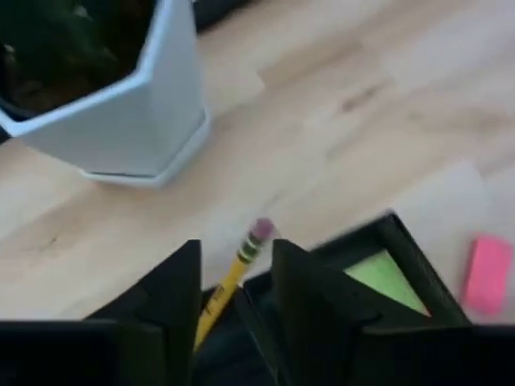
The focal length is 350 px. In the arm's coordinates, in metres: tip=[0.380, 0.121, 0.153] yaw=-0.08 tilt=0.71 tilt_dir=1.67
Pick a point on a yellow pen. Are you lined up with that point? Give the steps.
Yellow pen: at (255, 239)
Going straight down, the gripper lands at: (245, 272)
Offset right in the image ~ 0.005 m
Offset up in the image ~ 0.012 m
Image right, in the arm's axes = (cos(yaw), sin(yaw)) = (cos(-0.08), sin(-0.08)) = (0.997, -0.080)
Image up, in the arm's axes = (-sin(yaw), cos(yaw)) = (0.080, 0.997)
Move = offset right * image right + offset up * image up = 0.005 * (0.997, -0.080) + 0.012 * (0.080, 0.997) = (0.006, 0.012) m
Target = tip + move = (0.380, 0.121) + (0.006, 0.012) = (0.386, 0.133) m
Length of the move = sqrt(0.006**2 + 0.012**2) = 0.013 m
Lined up (within 0.02 m)? 0.013 < 0.02, so yes
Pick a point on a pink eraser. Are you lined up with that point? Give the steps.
Pink eraser: at (491, 250)
Going straight down, the gripper lands at: (245, 272)
Offset right in the image ~ 0.160 m
Offset up in the image ~ 0.026 m
Image right, in the arm's axes = (cos(yaw), sin(yaw)) = (cos(-0.08), sin(-0.08)) = (0.997, -0.080)
Image up, in the arm's axes = (-sin(yaw), cos(yaw)) = (0.080, 0.997)
Move = offset right * image right + offset up * image up = 0.160 * (0.997, -0.080) + 0.026 * (0.080, 0.997) = (0.162, 0.013) m
Target = tip + move = (0.380, 0.121) + (0.162, 0.013) = (0.542, 0.134) m
Length of the move = sqrt(0.162**2 + 0.013**2) = 0.163 m
Lined up (within 0.02 m)? 0.163 >= 0.02, so no
